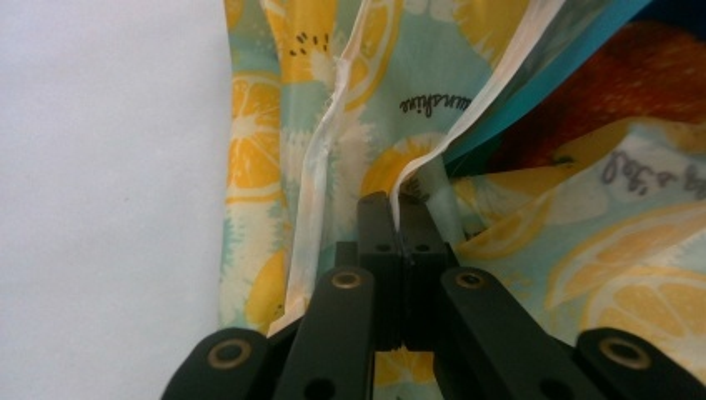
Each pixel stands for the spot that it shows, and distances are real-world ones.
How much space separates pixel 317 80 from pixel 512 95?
0.046 m

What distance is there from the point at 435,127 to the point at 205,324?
100 mm

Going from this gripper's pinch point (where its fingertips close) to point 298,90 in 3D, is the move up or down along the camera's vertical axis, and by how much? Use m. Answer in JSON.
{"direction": "up", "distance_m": 0.035}

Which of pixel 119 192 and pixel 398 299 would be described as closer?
pixel 398 299

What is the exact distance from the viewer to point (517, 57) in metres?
0.072

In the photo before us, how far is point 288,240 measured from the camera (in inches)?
3.93

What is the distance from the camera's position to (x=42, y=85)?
0.135m

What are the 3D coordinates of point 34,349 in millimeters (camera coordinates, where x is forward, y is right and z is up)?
(113, -100, -47)

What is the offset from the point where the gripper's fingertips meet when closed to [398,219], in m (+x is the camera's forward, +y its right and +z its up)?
(-0.024, 0.002, 0.003)

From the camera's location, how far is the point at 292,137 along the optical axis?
9.5 centimetres

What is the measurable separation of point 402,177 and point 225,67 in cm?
10.2

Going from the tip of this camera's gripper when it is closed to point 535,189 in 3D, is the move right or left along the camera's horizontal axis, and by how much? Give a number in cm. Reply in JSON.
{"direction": "right", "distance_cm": 3.8}

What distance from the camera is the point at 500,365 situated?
50mm

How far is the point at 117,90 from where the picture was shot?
141 millimetres

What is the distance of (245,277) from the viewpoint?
0.099 meters

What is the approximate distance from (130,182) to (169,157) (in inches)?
0.63

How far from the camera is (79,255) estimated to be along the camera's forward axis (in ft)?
0.402

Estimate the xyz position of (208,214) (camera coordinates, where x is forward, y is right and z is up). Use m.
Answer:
(0.135, -0.054, -0.005)

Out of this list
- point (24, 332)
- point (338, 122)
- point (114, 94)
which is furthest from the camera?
point (114, 94)

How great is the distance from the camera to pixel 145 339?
0.394ft

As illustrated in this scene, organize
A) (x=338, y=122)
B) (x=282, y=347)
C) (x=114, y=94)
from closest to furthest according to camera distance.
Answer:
(x=282, y=347) < (x=338, y=122) < (x=114, y=94)

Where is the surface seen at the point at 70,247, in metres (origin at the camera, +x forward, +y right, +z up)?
(0.123, -0.097, -0.016)

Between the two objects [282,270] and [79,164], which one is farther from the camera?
[79,164]

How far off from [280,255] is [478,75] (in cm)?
6.8

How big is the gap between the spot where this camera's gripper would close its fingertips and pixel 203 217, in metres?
0.069

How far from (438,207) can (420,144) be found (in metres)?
0.018
